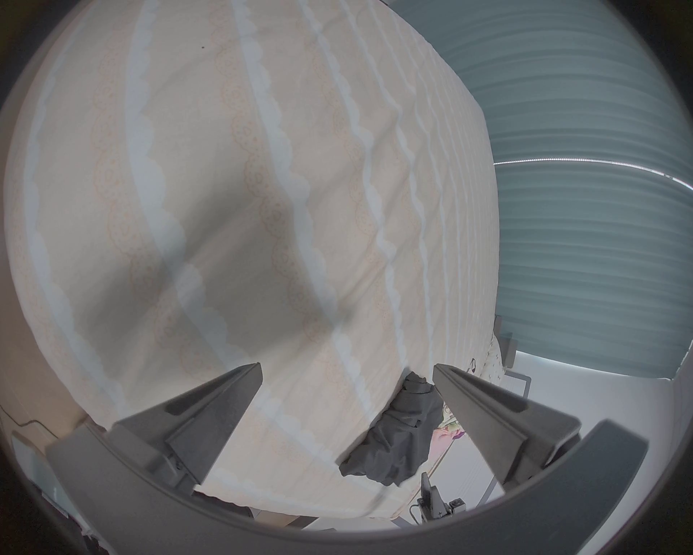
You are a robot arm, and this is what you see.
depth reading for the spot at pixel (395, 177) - 0.175 meters
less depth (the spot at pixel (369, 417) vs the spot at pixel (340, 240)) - The spot at pixel (340, 240)
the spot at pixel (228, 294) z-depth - 0.093 meters
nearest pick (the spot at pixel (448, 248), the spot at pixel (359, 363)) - The spot at pixel (359, 363)
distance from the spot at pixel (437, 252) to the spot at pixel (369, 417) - 0.249 meters
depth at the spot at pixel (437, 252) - 0.263 meters
